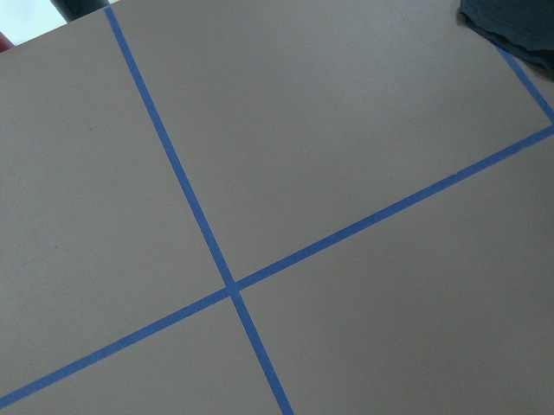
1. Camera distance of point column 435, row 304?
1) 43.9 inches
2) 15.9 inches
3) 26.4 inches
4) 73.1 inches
2)
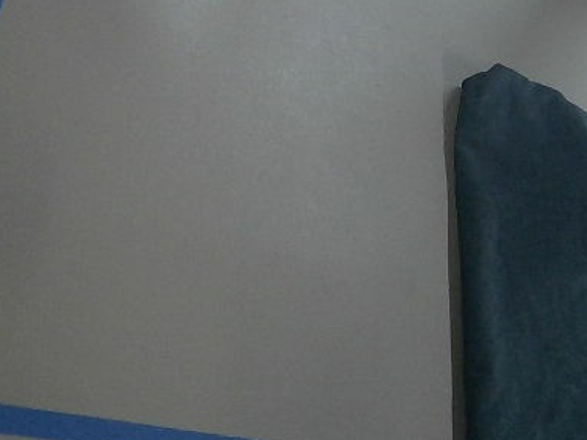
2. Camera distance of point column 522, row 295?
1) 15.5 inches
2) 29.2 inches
1)
